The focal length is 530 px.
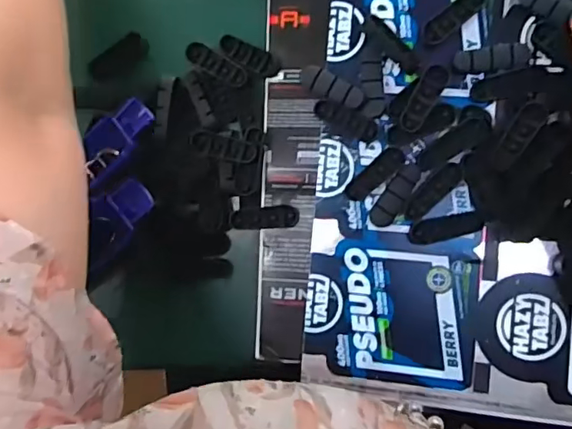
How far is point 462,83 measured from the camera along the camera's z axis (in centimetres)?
36.9

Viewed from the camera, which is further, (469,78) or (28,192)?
(469,78)

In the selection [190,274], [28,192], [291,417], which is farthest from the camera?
[190,274]

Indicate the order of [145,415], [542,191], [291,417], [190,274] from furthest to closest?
[190,274]
[542,191]
[291,417]
[145,415]

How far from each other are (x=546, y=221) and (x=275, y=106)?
19.9 centimetres

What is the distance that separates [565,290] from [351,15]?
0.24 metres

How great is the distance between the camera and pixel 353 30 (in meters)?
0.38

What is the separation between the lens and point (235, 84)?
15.03 inches

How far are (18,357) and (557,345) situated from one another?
324mm

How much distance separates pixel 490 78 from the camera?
0.36 m

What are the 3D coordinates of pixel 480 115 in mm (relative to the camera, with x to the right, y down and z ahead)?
(129, -66, 359)

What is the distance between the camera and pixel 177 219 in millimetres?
392

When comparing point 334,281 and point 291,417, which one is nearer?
point 291,417

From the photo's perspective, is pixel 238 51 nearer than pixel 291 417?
No

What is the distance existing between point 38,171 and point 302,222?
0.18 m

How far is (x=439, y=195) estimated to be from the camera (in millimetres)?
366

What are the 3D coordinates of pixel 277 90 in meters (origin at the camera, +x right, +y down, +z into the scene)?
(-0.007, -0.090, 0.386)

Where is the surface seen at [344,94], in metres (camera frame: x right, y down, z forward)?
(0.039, -0.082, 0.363)

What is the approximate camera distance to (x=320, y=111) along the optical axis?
1.226 ft

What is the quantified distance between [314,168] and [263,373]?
0.15m

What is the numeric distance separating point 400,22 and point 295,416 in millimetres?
268

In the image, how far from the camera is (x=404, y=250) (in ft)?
1.22

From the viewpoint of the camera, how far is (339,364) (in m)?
0.38
